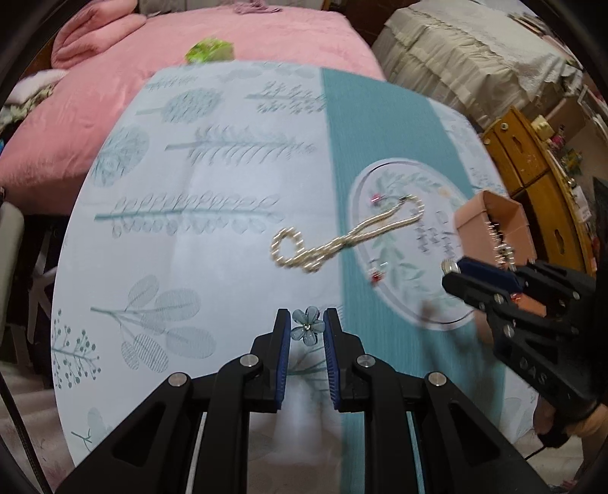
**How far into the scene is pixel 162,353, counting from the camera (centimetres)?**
The distance from the camera to pixel 162,353 is 14.4 cm.

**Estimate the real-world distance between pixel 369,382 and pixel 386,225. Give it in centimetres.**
From pixel 369,382 to pixel 386,225 it is 17.1 cm.

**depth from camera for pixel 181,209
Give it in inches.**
From where the picture was taken, pixel 181,209 is about 7.3 in away.

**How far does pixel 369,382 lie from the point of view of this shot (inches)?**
From the lens, pixel 369,382 is about 2.8 in away.

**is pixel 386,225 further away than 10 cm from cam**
Yep

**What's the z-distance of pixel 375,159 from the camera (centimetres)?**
Relative to the camera, pixel 375,159 sits at a depth of 24.5 cm.

